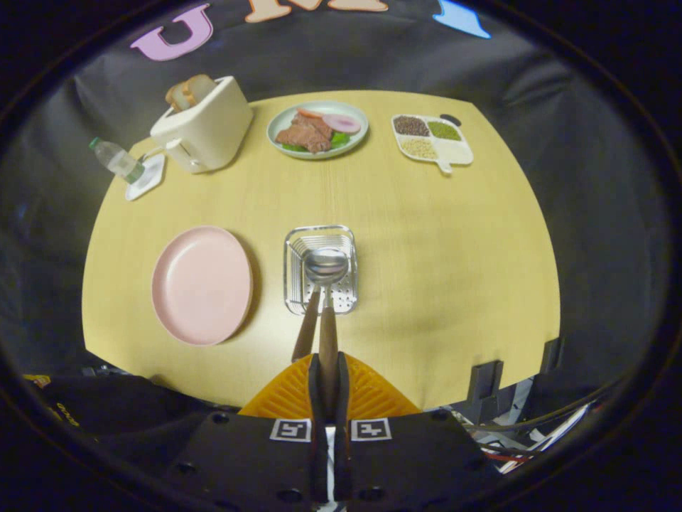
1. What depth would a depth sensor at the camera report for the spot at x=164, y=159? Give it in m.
roughly 0.429 m
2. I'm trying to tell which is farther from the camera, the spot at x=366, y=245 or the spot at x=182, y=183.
the spot at x=182, y=183
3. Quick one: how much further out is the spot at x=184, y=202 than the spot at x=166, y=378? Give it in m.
roughly 0.111 m
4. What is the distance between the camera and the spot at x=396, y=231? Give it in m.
roughly 0.350 m
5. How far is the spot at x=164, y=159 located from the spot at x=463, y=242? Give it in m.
roughly 0.718 m
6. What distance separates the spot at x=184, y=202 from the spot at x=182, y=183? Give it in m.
roughly 0.067 m
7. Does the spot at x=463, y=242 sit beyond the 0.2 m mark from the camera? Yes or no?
yes
